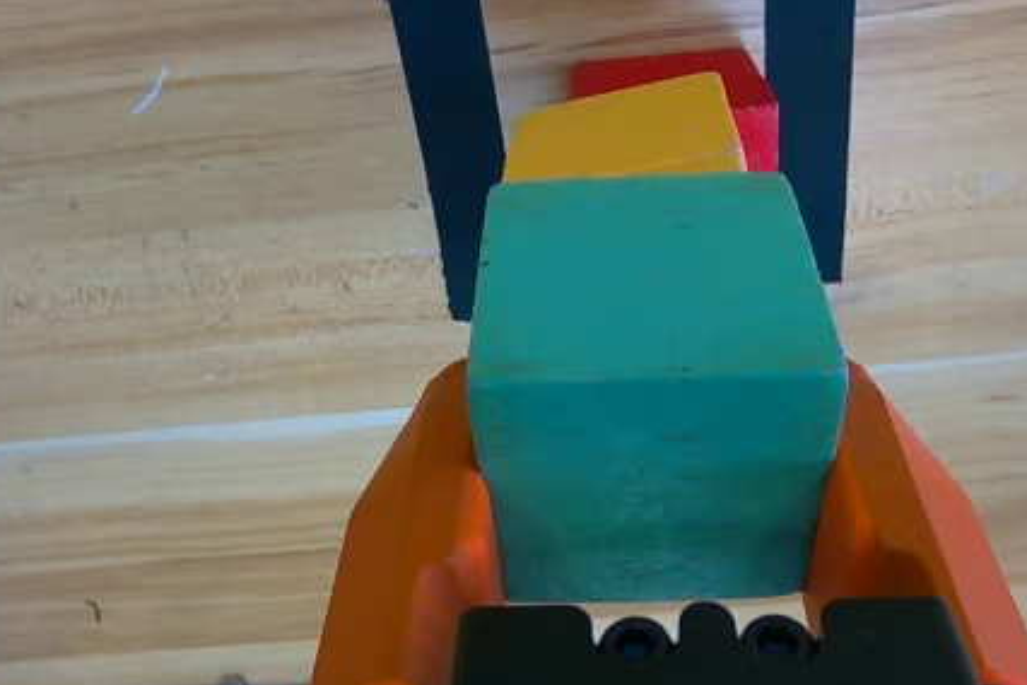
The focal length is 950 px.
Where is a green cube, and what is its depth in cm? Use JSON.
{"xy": [649, 382], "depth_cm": 10.1}
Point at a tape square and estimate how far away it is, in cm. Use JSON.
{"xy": [427, 63], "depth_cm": 21.6}
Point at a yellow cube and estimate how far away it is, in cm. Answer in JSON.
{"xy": [625, 131], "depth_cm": 16.5}
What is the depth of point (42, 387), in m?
0.262
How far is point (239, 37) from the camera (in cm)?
21.2
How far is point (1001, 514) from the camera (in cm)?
29.0
